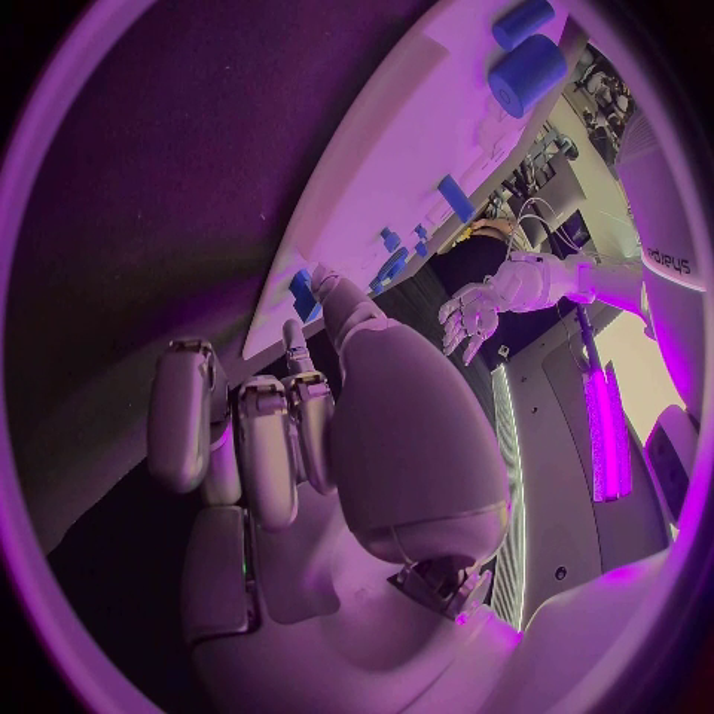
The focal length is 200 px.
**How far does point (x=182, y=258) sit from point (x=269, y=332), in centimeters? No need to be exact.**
12

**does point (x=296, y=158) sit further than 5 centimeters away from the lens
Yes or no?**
yes

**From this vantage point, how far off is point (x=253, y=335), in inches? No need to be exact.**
6

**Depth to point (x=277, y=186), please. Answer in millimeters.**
74

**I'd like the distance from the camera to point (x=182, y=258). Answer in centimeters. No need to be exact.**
6

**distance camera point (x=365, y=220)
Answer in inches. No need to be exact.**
4

